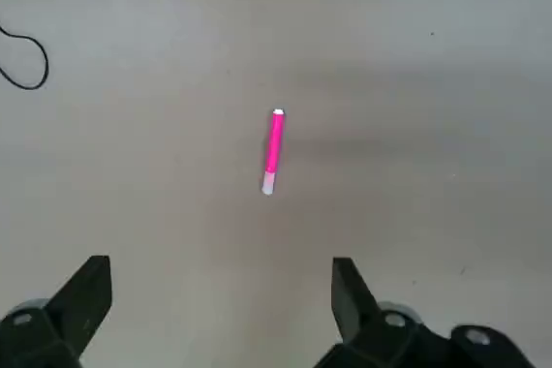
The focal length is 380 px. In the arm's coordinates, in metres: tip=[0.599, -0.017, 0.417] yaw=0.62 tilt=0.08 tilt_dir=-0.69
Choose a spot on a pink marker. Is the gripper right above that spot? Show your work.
Pink marker: at (275, 138)
Spot straight below the gripper: (237, 117)
Gap right in the picture ≈ 0.057 m
Gap up in the picture ≈ -0.030 m
Picture right, in the arm's axes = (cos(yaw), sin(yaw)) = (cos(0.62), sin(0.62)) = (0.814, 0.581)
Picture up, in the arm's axes = (-sin(yaw), cos(yaw)) = (-0.581, 0.814)
Move = gap right × picture right + gap up × picture up = 0.057 × (0.814, 0.581) + (-0.030) × (-0.581, 0.814) = (0.064, 0.009) m
Goal = tip + move = (0.599, -0.017) + (0.064, 0.009) = (0.663, -0.008) m
Length of the move = √(0.064² + 0.009²) = 0.065 m
Lined up (within 0.02 m)? 0.065 ≥ 0.02, so no
